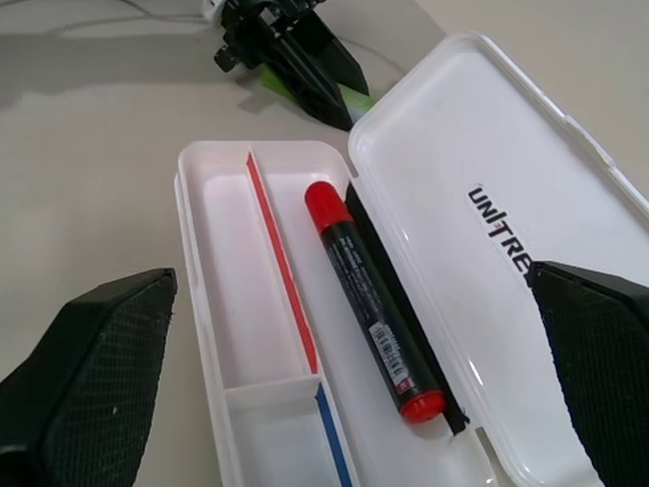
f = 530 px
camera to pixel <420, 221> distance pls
Seen from the camera, pixel <420, 221> lies at a depth of 22.8 cm.

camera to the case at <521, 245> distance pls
Seen from the camera, the case at <521, 245> lies at a depth of 19.3 cm.

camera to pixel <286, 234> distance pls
Seen from the camera, pixel <286, 234> lies at a depth of 25.5 cm.

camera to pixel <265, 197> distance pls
Seen from the camera, pixel <265, 197> lies at a depth of 24.9 cm.

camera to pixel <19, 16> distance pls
Seen from the camera, pixel <19, 16> lies at a depth of 34.0 cm.

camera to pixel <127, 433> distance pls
Seen from the camera, pixel <127, 433> lies at a depth of 7.5 cm.

